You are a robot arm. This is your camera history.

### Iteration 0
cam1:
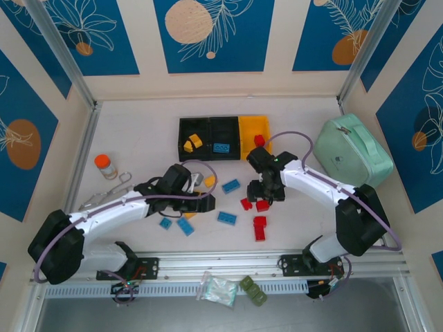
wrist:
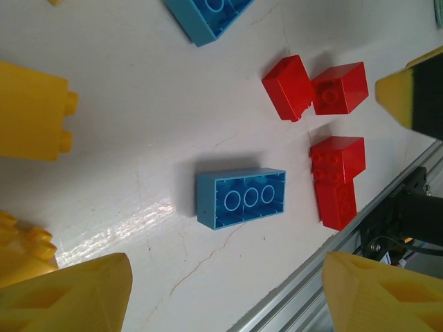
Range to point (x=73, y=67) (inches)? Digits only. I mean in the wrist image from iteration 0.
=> 5.1
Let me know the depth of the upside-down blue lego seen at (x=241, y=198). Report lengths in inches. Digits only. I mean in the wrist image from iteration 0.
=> 7.0

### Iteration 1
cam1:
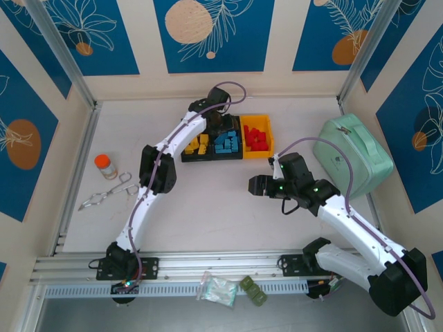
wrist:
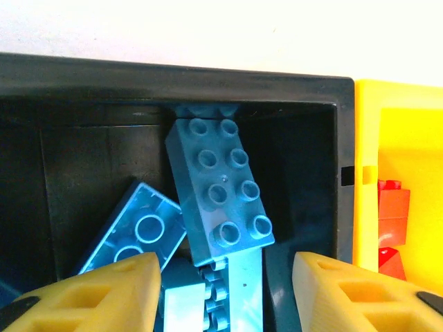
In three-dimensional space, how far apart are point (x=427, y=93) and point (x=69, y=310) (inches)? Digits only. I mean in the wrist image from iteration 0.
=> 7.1
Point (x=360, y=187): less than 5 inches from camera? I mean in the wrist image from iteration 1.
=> Yes
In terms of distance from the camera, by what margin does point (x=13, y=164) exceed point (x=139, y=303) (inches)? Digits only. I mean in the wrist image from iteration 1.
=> 1.6
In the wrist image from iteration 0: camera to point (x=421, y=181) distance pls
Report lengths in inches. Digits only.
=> 17.1
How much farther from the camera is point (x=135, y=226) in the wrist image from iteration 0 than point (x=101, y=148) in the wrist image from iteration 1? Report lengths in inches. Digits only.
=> 1.1
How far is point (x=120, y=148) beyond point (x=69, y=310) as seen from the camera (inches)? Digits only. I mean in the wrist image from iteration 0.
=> 3.4
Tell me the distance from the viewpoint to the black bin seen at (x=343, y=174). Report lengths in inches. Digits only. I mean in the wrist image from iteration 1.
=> 3.8
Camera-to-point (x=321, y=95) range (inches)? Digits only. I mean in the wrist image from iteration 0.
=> 9.3
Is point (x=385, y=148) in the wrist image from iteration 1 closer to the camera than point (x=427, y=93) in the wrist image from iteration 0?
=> No
